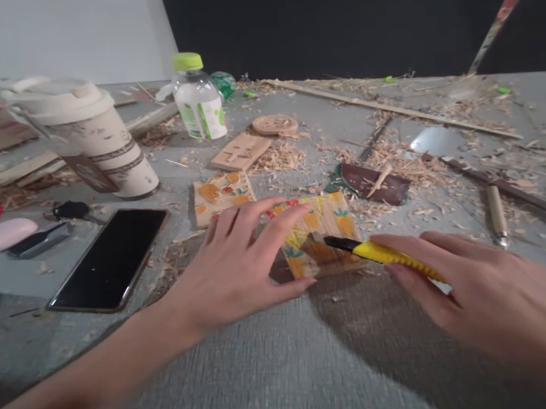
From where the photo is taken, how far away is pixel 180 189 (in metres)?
0.390

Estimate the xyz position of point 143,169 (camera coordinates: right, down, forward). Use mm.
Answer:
(-175, -63, 353)

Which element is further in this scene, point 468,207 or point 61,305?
point 468,207

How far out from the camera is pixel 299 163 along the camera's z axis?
0.423 meters

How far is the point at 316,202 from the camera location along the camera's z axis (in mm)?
271

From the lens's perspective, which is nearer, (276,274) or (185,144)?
(276,274)

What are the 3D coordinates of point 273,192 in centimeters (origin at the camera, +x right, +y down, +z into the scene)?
(0.1, -2.2, 37.4)

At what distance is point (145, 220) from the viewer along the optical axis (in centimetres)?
37.1

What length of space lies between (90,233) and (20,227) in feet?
0.273

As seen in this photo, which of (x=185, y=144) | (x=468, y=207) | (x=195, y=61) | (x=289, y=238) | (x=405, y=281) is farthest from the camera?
(x=185, y=144)

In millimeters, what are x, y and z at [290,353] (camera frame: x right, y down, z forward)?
(16, 178, 218)

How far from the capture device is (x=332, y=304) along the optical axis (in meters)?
0.248

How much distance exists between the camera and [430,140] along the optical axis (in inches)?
17.92

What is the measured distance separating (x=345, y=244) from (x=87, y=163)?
308 millimetres

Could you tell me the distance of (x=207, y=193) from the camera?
14.22 inches

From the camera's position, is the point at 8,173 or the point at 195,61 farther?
the point at 8,173

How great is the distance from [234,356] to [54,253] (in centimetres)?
27.8

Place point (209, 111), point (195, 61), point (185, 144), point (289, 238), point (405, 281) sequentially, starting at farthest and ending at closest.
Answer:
point (185, 144) > point (209, 111) > point (195, 61) > point (289, 238) > point (405, 281)

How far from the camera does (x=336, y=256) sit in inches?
10.16

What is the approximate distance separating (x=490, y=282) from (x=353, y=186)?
0.241m

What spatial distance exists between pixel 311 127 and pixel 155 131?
1.017 feet

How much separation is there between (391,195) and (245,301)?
0.270 m

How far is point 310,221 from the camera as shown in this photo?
10.47 inches
